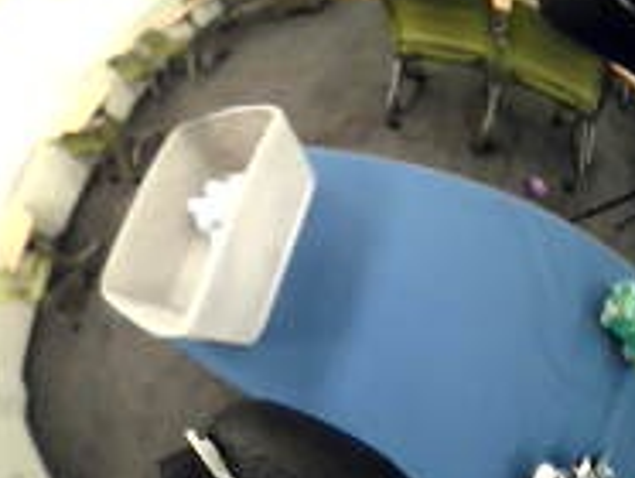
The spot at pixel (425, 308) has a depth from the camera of 371mm.
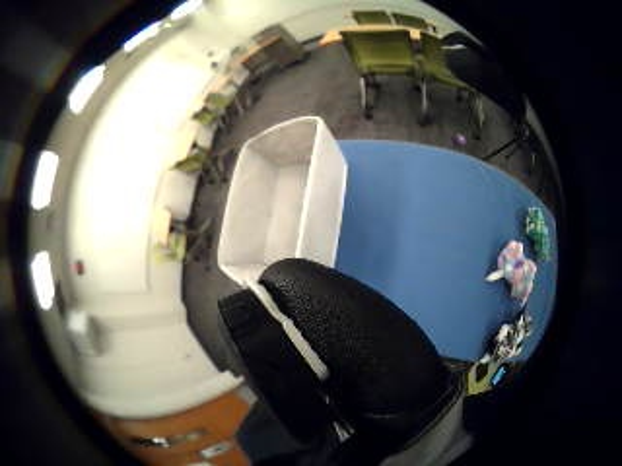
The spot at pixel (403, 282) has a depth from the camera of 240mm.
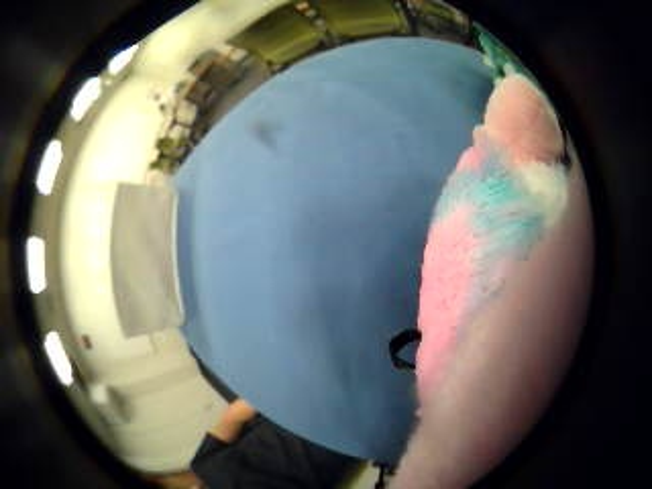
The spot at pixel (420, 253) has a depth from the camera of 77mm.
